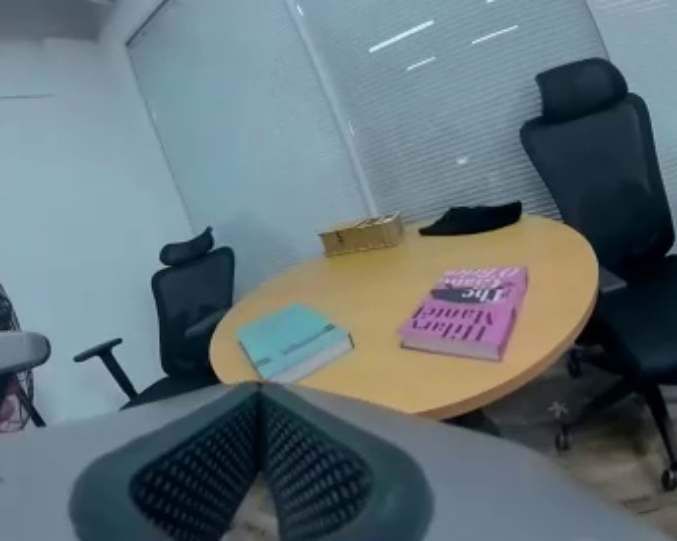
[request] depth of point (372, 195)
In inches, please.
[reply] Roughly 49.1 in.
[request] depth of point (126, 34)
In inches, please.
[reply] Roughly 44.8 in.
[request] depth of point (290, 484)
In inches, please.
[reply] Roughly 3.5 in.
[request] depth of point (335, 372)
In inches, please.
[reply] Roughly 19.0 in.
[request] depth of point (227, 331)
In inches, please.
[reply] Roughly 29.9 in.
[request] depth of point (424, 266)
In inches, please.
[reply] Roughly 30.8 in.
